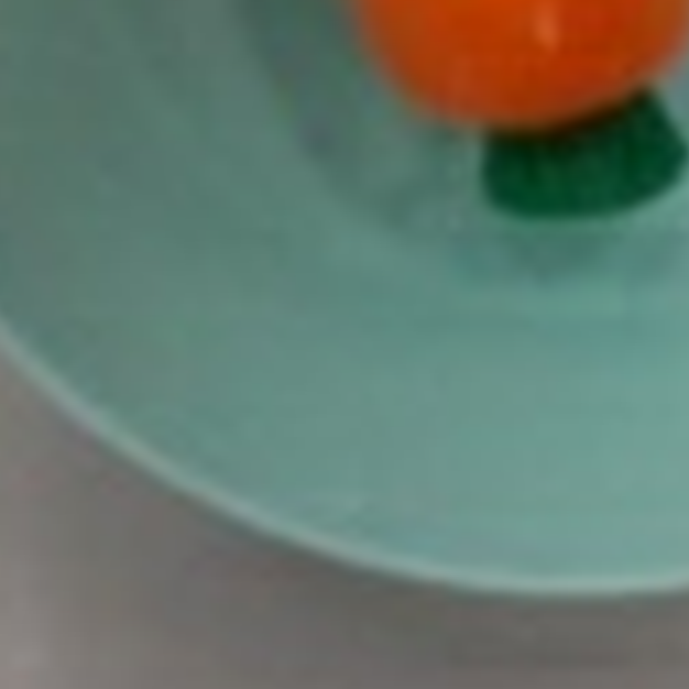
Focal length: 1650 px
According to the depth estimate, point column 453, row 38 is 15 centimeters from the camera.
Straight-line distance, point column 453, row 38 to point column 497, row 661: 9 centimeters.
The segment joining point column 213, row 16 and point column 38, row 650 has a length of 9 centimeters.
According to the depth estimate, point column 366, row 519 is 15 centimeters from the camera.
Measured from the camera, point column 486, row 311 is 18 centimeters away.
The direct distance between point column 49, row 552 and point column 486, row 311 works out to 7 centimeters.
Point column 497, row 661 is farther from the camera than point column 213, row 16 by 4 centimeters.
